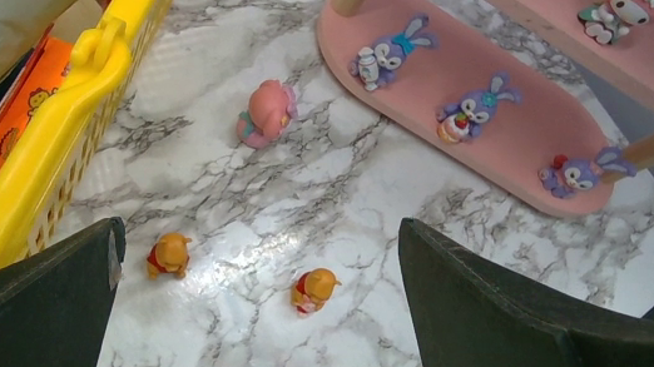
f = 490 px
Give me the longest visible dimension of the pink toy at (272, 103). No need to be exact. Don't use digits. sixty-seven millimetres
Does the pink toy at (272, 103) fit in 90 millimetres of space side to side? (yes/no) yes
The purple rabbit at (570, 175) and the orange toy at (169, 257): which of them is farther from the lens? the purple rabbit
